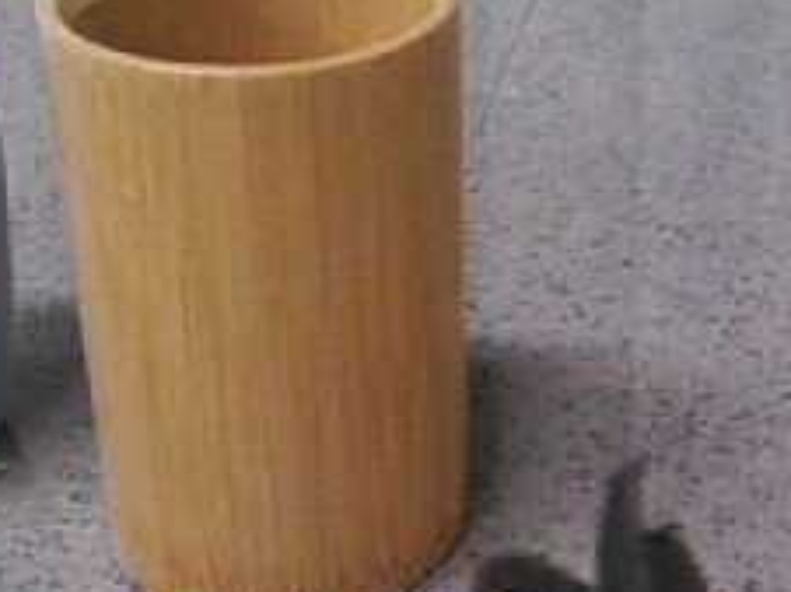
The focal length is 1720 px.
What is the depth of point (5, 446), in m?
0.42
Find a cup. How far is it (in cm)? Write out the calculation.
Location: (274, 492)
Endpoints: (78, 278), (459, 274)
Apparent size = sqrt((459 - 78)**2 + (278 - 274)**2) = 381 px
Actual size ~ 7.6 cm
Distance from the camera = focal length * actual size / apparent size = 1720 * 7.6 / 381 = 34.3 cm
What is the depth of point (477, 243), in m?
0.51
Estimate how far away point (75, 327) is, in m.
0.47
